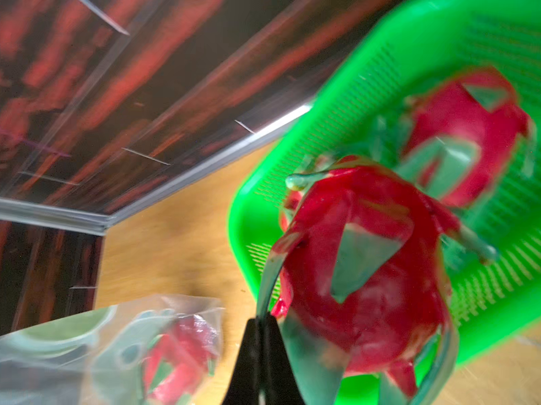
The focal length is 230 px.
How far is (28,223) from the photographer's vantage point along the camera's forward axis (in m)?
0.63

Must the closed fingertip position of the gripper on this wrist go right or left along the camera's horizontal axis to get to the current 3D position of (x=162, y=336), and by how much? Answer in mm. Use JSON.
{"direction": "left", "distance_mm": 161}

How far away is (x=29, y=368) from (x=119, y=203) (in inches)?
22.76

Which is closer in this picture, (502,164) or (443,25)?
(502,164)

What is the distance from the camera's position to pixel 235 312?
0.39 metres

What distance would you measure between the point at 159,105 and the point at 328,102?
28.6 centimetres

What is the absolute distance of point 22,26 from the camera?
0.24 m

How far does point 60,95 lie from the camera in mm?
326

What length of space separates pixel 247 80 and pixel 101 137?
1.012ft

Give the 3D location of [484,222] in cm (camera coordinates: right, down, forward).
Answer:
(21.9, 2.0, 25.2)

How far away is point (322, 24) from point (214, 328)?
455mm

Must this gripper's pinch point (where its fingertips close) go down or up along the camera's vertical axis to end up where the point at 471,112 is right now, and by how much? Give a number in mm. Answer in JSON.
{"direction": "up", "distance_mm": 121}

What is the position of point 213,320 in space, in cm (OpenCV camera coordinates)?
(-9.6, 18.3, 37.3)

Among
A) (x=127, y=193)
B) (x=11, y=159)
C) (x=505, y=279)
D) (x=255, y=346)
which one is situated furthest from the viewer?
(x=127, y=193)

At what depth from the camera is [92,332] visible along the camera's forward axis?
0.845 feet

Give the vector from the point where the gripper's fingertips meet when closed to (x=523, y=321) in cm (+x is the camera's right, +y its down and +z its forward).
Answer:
(17.6, 2.5, 7.1)

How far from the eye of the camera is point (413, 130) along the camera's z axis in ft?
0.74

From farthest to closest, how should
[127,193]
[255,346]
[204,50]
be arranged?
[127,193], [204,50], [255,346]

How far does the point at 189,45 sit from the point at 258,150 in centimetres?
20.5

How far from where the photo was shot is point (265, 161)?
315 mm

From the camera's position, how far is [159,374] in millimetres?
321

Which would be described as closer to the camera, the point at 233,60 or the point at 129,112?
the point at 233,60

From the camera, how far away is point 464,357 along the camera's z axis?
177mm

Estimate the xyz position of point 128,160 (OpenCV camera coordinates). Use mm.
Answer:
(-334, -91, 508)

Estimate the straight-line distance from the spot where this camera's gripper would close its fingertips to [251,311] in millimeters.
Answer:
308

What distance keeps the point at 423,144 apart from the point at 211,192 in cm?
39.5

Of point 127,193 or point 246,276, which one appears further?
point 127,193
